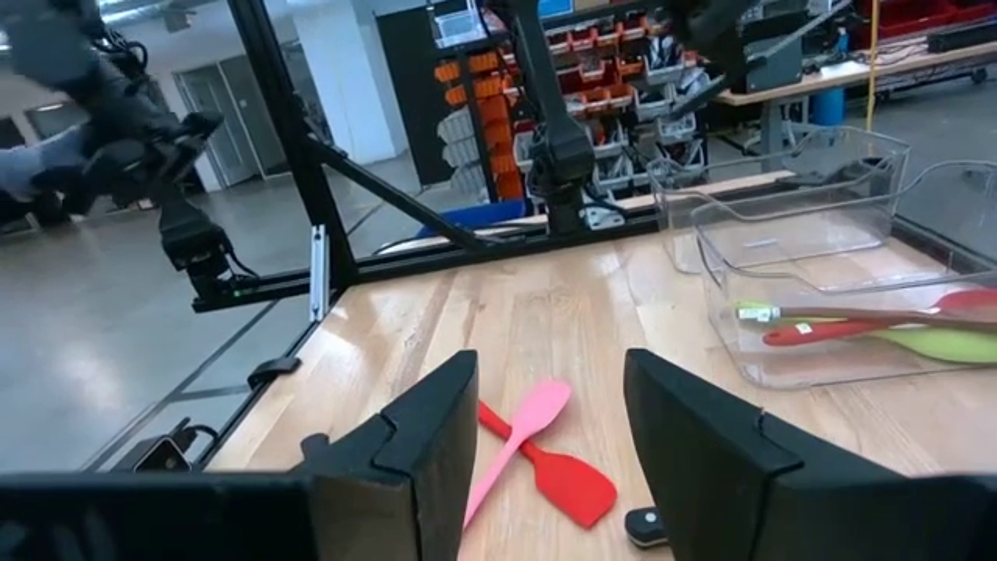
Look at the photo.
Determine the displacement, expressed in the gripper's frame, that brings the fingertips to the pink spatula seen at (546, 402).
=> right by 2.7 cm; down by 18.5 cm; forward by 26.2 cm
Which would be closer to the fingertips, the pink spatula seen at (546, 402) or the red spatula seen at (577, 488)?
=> red spatula
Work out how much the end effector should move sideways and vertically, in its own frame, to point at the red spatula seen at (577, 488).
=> right by 4.2 cm; down by 19.8 cm
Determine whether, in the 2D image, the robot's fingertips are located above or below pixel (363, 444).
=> above
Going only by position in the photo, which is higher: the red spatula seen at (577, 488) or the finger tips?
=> the finger tips
